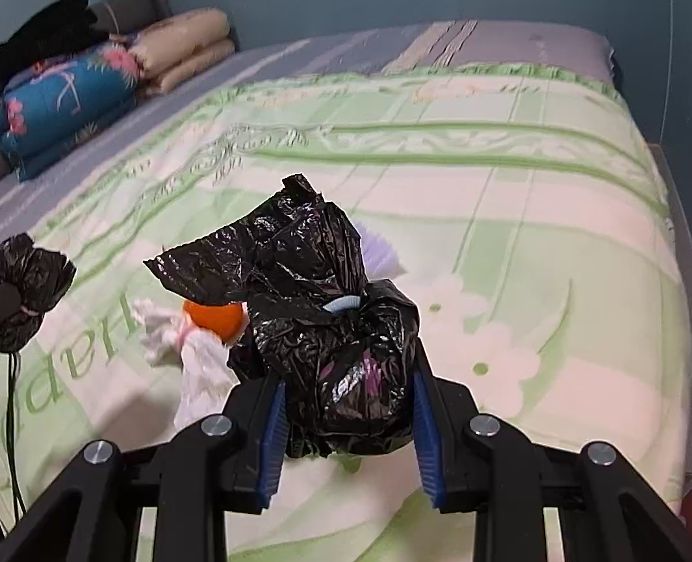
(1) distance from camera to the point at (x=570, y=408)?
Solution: 19.2 cm
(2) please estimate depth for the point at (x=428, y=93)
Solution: 57.6 cm
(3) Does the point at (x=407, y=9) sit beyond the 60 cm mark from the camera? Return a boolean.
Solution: True
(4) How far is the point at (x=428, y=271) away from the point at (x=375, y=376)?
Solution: 22.0 cm
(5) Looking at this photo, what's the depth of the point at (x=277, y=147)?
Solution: 58.0 cm
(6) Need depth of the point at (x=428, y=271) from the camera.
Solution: 31.4 cm
